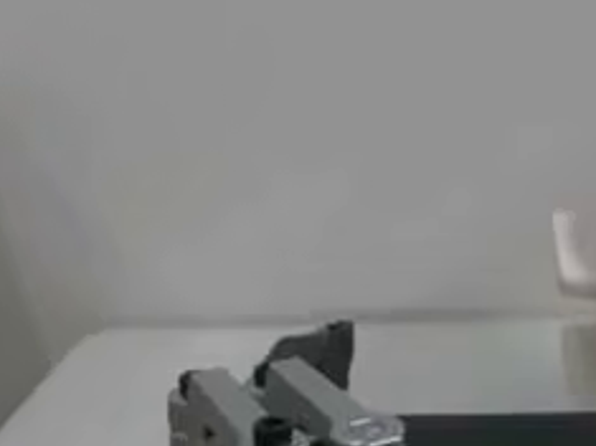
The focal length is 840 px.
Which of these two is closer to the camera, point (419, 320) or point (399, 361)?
point (399, 361)

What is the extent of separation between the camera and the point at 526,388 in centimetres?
59.5

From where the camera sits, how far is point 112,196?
730 millimetres

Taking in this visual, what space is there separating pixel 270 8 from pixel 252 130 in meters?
0.10

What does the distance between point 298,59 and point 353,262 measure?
6.91 inches

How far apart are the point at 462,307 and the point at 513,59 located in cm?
21.7

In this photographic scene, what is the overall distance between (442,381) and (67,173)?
0.35 metres

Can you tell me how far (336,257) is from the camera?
2.345 ft

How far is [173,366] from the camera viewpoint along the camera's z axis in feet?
2.23

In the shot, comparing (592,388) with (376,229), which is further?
(376,229)

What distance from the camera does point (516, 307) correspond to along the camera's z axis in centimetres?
70.2

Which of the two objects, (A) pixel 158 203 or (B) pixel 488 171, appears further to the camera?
(A) pixel 158 203

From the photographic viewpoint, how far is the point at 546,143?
65.1 cm

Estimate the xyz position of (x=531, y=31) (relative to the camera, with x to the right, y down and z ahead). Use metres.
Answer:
(0.181, -0.149, 0.623)

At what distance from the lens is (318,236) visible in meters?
0.71

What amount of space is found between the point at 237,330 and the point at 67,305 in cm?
14.8

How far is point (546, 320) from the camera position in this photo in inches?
26.96

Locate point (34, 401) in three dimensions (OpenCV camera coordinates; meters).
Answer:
(-0.181, 0.125, 0.659)

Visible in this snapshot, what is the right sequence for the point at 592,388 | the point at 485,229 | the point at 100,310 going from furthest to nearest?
the point at 100,310 → the point at 485,229 → the point at 592,388

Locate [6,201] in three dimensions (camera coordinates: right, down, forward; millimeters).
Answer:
(-231, -20, 747)

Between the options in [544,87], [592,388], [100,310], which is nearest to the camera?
[592,388]

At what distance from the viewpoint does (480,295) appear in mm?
704

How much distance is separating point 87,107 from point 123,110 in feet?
0.09
